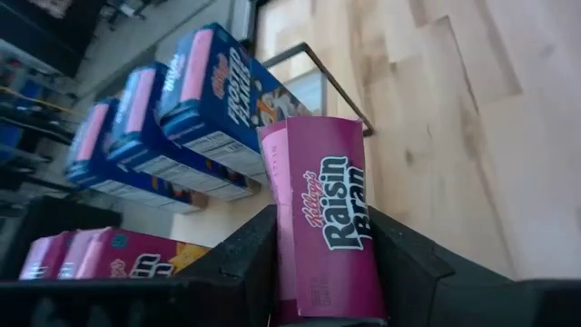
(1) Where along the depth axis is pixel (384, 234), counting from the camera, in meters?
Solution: 0.081 meters
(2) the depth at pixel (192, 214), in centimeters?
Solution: 32.5 centimeters
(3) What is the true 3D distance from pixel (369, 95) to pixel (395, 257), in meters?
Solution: 0.389 meters
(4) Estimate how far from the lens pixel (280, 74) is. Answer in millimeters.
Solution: 566 millimeters
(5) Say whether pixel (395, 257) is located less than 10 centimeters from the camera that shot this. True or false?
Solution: true
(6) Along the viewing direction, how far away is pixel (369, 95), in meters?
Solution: 0.432 meters
